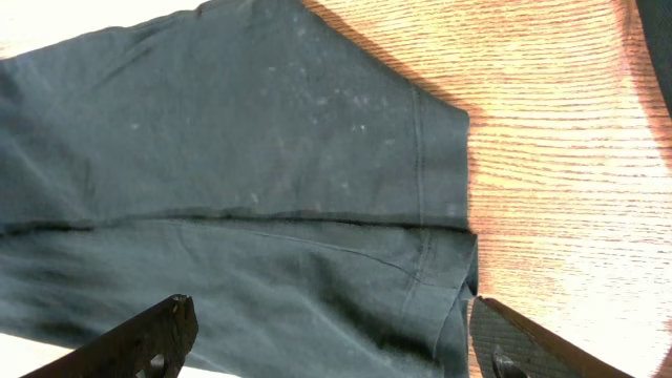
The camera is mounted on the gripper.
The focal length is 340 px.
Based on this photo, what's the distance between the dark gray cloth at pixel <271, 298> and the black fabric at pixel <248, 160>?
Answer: 3.6 inches.
